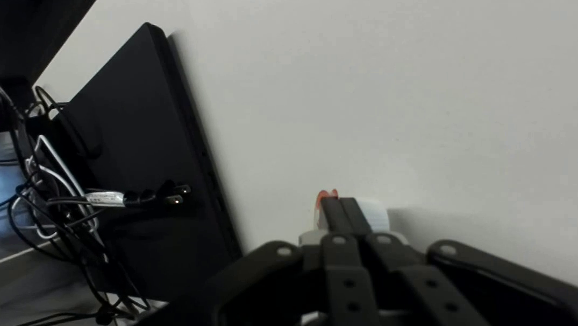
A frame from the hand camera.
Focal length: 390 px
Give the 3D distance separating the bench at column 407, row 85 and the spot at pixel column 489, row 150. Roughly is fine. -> About 0.05 metres.
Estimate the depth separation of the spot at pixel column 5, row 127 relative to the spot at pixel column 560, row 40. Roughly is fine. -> About 0.38 metres.
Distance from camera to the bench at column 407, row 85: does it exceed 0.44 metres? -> No.
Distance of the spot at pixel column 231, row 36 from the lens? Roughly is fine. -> About 0.26 metres.
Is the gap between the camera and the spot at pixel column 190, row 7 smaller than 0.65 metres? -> Yes.
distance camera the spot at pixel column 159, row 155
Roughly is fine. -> About 0.32 metres.
